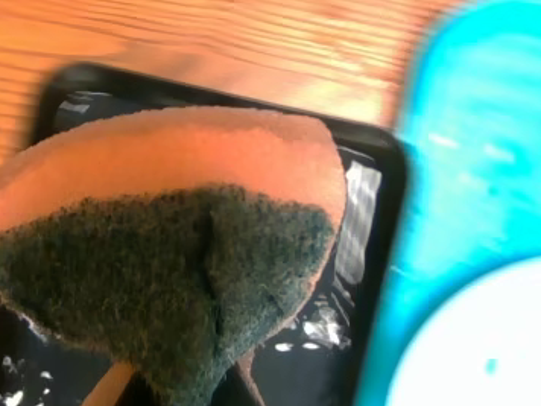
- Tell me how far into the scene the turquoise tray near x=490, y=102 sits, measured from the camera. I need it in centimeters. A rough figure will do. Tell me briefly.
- 28 cm.
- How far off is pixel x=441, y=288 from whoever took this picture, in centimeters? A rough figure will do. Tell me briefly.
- It's about 28 cm away.
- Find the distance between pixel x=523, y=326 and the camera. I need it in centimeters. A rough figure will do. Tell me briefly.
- Roughly 29 cm.
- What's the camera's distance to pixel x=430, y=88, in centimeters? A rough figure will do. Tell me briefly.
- Roughly 28 cm from the viewpoint.
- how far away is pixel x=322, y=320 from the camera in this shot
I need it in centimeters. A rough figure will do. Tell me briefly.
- About 27 cm.
